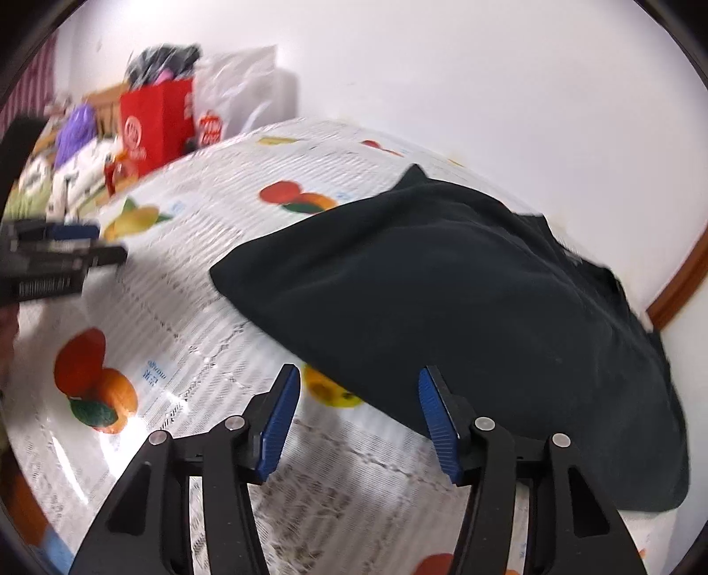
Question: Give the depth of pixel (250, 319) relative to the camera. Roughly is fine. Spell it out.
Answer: Sixteen centimetres.

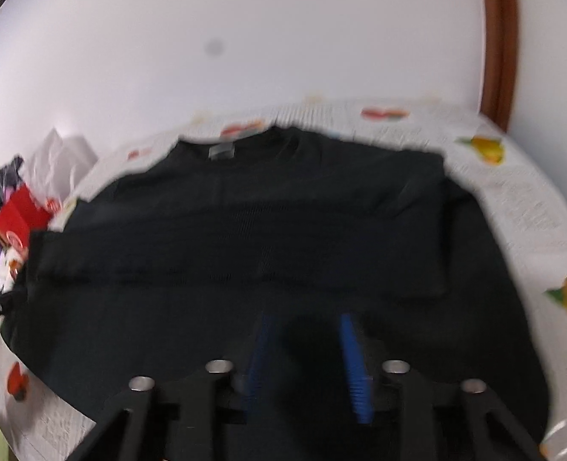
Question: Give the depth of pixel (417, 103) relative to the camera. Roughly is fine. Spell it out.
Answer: Forty centimetres.

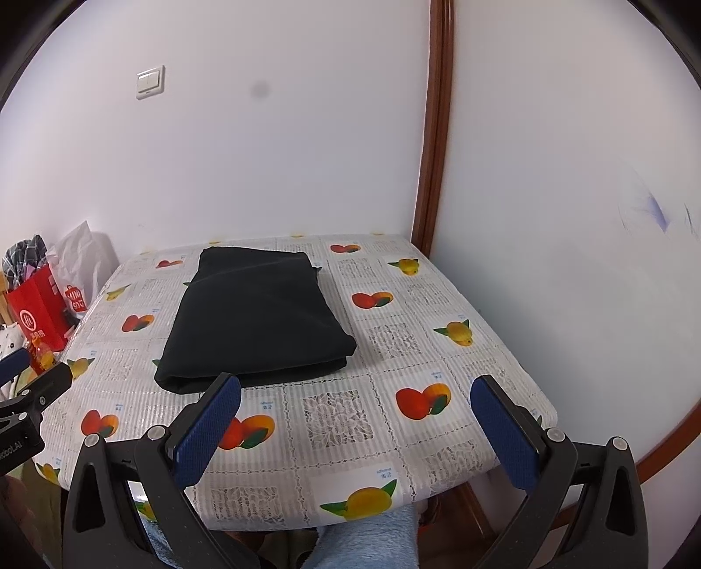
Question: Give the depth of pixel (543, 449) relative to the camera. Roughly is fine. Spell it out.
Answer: Six centimetres.

